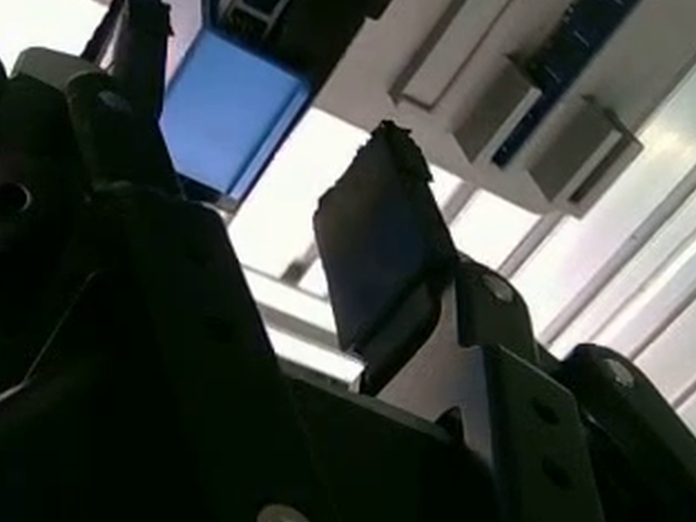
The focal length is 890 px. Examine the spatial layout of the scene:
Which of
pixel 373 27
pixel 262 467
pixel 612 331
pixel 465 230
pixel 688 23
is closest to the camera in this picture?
pixel 262 467

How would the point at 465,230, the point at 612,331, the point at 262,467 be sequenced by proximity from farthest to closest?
the point at 612,331 → the point at 465,230 → the point at 262,467

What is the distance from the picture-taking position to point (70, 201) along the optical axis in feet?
0.331

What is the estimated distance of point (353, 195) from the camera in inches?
6.00

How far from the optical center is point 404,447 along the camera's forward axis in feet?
0.308

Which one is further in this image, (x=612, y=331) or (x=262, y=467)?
(x=612, y=331)

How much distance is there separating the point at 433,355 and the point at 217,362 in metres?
0.045

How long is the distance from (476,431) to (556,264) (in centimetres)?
30.7

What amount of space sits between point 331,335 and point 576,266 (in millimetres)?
108

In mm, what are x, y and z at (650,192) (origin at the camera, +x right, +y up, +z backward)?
(120, 29, -379)

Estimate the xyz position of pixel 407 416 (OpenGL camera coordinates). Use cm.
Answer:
(0.6, -1.7, -10.1)

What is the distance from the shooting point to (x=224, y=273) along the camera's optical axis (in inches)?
3.44

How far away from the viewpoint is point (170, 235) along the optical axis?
0.288 feet

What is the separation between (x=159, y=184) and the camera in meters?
0.099

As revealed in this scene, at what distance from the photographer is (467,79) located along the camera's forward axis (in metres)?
0.316

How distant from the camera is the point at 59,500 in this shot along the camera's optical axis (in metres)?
0.068

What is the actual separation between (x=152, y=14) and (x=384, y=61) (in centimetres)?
18.4

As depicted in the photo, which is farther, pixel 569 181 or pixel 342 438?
pixel 569 181

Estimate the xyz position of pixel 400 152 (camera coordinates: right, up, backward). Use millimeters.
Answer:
(8, 18, -148)

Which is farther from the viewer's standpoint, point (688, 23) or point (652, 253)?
point (652, 253)

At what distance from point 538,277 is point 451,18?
5.39 inches

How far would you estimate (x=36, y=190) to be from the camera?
0.333 feet

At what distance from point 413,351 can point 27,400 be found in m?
0.062
